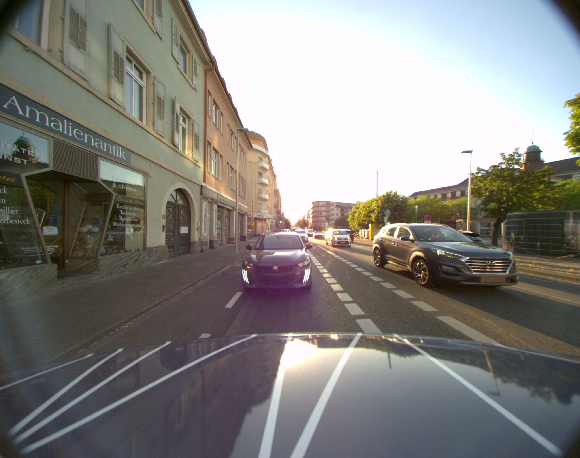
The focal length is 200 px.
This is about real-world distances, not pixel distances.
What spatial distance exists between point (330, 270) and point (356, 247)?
10817 millimetres

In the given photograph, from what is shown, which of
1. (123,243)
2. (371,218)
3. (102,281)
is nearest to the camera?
(102,281)

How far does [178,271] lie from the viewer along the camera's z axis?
7.20 m

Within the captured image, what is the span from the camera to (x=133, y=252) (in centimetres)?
713

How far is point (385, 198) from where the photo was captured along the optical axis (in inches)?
1179

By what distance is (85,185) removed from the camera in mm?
5128

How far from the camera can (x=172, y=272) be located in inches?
275

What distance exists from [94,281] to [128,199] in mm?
3079

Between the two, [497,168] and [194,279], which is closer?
[194,279]

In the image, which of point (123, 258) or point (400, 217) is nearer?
point (123, 258)

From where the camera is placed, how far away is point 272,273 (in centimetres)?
437

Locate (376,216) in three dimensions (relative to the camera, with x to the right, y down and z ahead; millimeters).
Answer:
(12626, -2159, 29945)

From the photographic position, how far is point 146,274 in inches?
265

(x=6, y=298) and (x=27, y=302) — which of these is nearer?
(x=6, y=298)

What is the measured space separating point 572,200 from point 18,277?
235ft

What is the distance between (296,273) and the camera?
15.2 ft

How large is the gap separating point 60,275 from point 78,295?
3.75ft

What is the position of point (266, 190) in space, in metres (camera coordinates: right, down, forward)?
(-5.10, -8.56, 42.68)

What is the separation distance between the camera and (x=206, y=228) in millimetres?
11979

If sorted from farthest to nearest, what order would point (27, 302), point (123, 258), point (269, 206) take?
1. point (269, 206)
2. point (123, 258)
3. point (27, 302)

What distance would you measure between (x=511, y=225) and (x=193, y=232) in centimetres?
2011

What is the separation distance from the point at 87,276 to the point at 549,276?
48.6ft

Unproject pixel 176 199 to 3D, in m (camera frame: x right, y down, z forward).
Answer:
(-5.45, -1.50, 9.64)
